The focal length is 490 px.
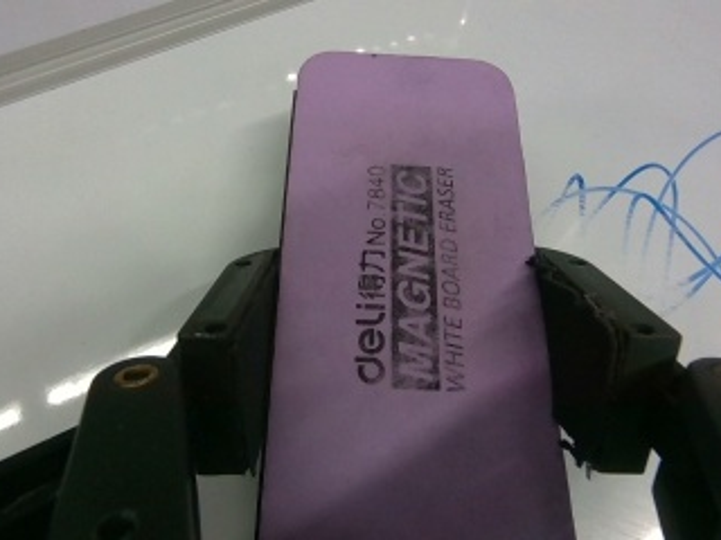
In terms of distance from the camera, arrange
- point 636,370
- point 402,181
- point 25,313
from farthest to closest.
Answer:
point 25,313
point 402,181
point 636,370

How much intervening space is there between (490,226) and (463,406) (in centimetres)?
3.3

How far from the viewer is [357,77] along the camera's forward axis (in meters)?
0.102

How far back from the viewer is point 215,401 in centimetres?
6.9

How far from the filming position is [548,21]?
163 mm

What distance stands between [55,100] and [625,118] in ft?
0.560

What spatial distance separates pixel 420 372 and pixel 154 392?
0.040 m

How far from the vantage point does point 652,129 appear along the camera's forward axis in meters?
0.147

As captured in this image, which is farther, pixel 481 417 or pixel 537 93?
pixel 537 93

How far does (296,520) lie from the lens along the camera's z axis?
7.0 cm

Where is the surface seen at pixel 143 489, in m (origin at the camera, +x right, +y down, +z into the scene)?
(-0.021, 0.021, 0.047)

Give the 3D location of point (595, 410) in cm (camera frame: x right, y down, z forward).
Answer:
(3.3, 2.0, 6.9)

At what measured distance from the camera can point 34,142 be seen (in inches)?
5.39

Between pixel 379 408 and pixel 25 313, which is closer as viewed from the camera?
pixel 379 408

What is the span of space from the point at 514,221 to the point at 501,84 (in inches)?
1.29

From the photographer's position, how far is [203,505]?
10.3cm

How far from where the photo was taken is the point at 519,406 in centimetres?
7.8

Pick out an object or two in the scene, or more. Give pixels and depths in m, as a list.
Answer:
- eraser (404, 280): 0.085 m
- scribble (719, 226): 0.135 m
